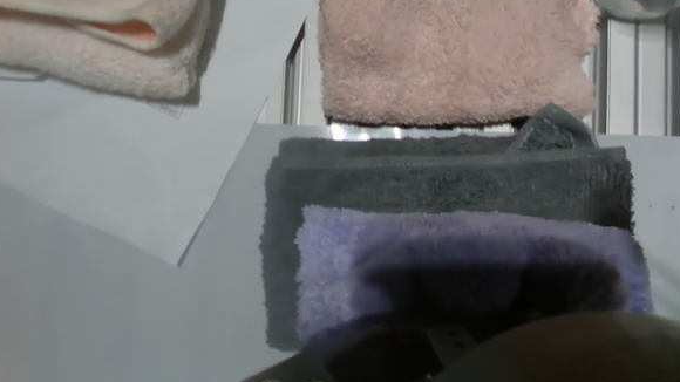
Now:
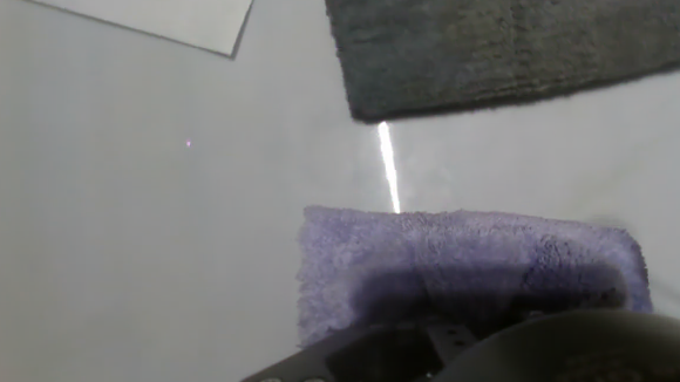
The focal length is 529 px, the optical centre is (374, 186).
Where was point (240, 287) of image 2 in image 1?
out of view
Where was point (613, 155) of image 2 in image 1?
out of view
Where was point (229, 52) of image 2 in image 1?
[174, 264]
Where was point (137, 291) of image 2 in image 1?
out of view
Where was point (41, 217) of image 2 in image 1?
out of view
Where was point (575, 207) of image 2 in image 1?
out of view
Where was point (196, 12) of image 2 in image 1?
[151, 220]
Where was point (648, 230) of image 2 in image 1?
out of view
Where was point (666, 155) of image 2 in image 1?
out of view
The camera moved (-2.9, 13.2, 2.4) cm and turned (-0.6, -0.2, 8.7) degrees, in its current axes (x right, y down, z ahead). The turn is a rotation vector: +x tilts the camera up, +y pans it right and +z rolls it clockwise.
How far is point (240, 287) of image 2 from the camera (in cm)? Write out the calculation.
Same point in image 1: out of view, so can't triangulate
Depth ≈ 28.4 cm
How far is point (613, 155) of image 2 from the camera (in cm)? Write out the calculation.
Same point in image 1: out of view, so can't triangulate
Depth ≈ 28.2 cm
